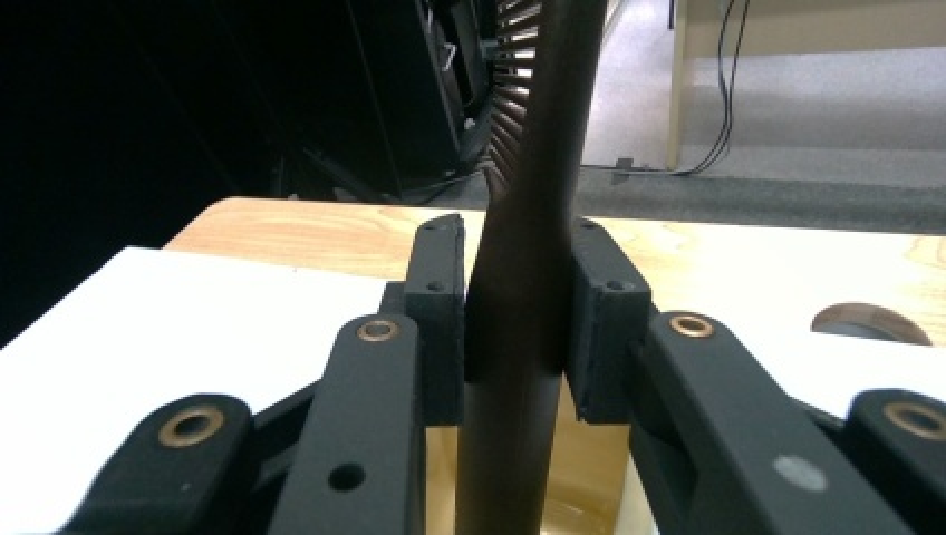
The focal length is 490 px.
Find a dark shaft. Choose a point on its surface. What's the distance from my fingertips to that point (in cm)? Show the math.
Where the fingertips would meet: at (510, 295), depth ≈ 11.2 cm
Dark shaft: at (520, 284), depth ≈ 8.7 cm
Ahead = object depth - fingertip depth = 8.7 - 11.2 = -2.5 cm
Right of the fingertips ≈ 0.0 cm
Down from the fingertips ≈ -0.3 cm
Total distance = sqrt(ahead^2 + right^2 + down^2) = sqrt((-2.5)^2 + 0.0^2 + (-0.3)^2) = 2.5 cm
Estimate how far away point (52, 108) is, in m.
0.883
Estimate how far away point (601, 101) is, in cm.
186.1
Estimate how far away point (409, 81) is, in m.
1.266
